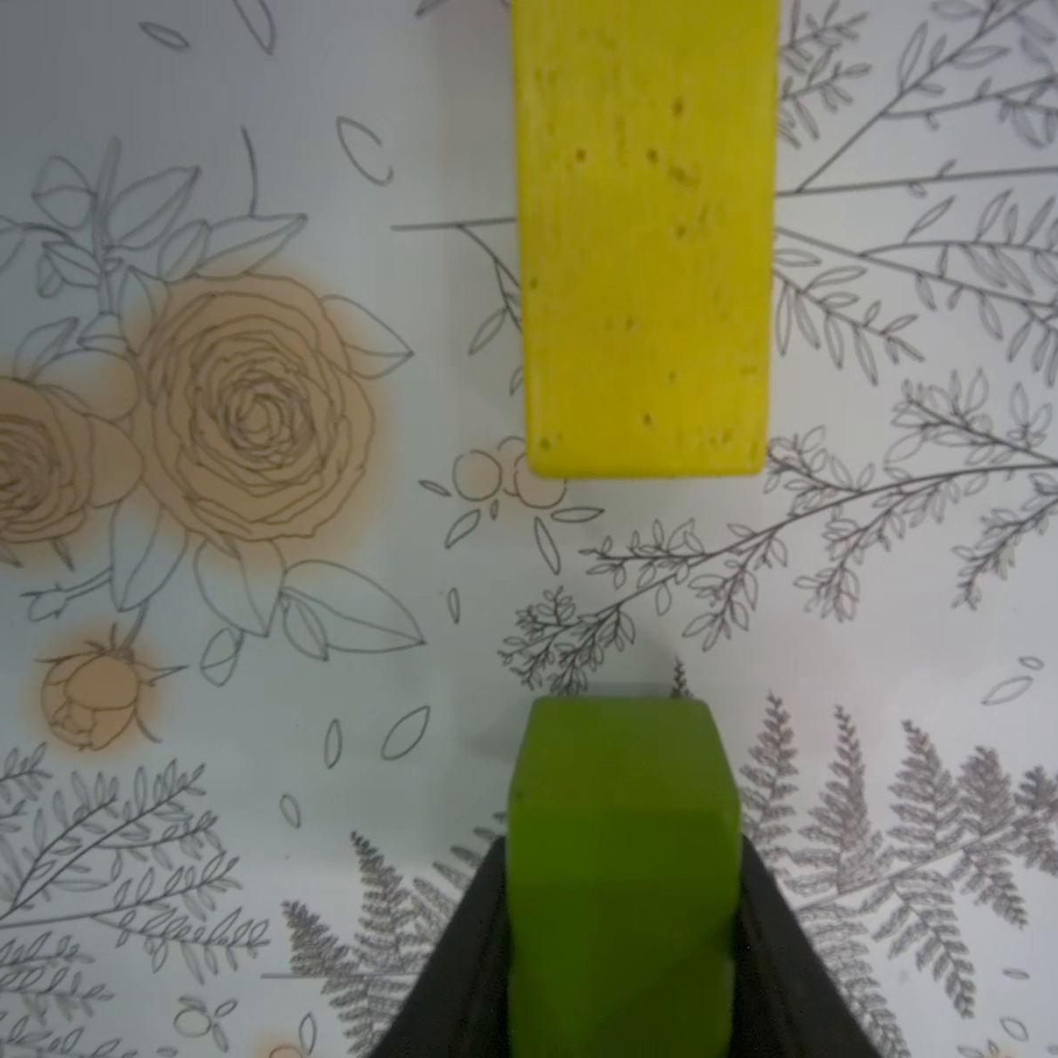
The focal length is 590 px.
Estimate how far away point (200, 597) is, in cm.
10.5
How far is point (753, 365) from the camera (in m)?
0.070
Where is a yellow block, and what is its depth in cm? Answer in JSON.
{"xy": [645, 82], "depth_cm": 6.5}
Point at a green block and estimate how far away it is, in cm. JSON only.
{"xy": [622, 799], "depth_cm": 7.5}
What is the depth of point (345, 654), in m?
0.107
